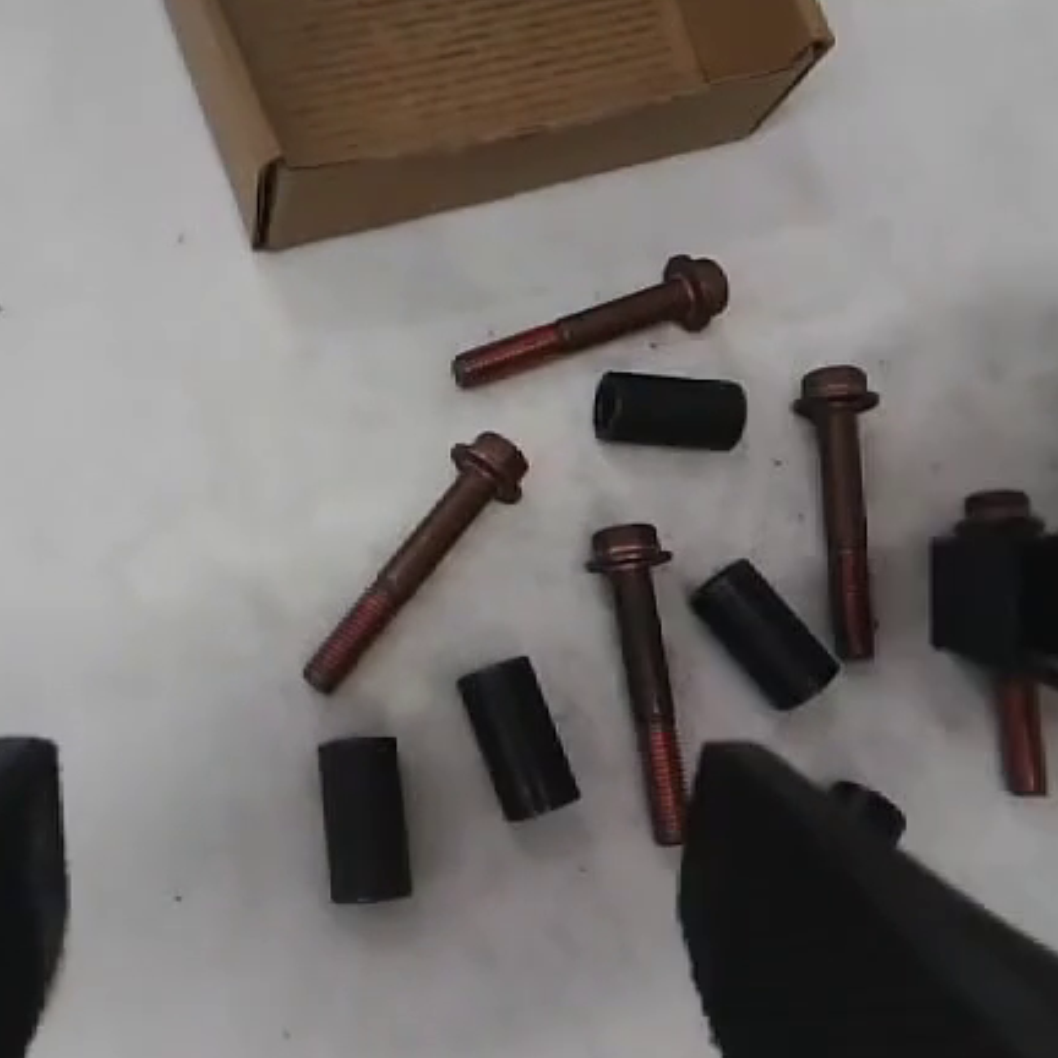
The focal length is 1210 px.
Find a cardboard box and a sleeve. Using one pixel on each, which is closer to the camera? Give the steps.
Cardboard box: pixel (481, 82), depth ≈ 32.8 cm
Sleeve: pixel (366, 819), depth ≈ 25.6 cm
Comparison: 25.6 < 32.8
Answer: sleeve
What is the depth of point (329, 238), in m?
0.31
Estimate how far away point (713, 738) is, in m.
0.29
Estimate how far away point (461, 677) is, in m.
0.28
